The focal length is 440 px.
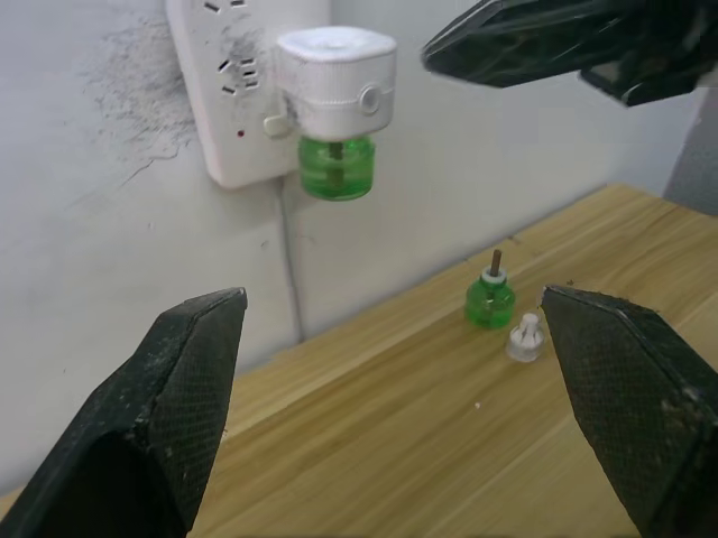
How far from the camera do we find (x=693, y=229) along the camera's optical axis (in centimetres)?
52.1

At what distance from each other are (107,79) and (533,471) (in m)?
0.354

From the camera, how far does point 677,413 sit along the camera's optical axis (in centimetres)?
6.2

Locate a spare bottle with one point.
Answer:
(490, 299)

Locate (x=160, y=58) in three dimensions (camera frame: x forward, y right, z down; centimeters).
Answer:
(24.0, -10.6, -11.2)

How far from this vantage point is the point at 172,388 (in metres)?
0.064

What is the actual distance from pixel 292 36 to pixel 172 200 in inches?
4.99

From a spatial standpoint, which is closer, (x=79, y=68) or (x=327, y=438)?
(x=79, y=68)

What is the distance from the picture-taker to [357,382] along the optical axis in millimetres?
378

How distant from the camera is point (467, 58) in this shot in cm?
14.6

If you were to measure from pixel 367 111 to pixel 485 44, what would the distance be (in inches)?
3.38

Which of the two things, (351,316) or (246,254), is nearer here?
(246,254)

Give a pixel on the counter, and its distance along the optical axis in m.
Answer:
[370,426], 0.341 m

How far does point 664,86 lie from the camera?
0.154m

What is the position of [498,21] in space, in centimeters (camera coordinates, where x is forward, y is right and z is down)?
(13.7, 4.4, -7.6)

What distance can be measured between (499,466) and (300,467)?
14.1 cm

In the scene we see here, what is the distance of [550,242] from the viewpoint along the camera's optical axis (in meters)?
0.520

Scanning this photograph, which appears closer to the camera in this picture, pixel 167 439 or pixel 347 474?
pixel 167 439

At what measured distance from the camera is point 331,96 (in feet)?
0.690
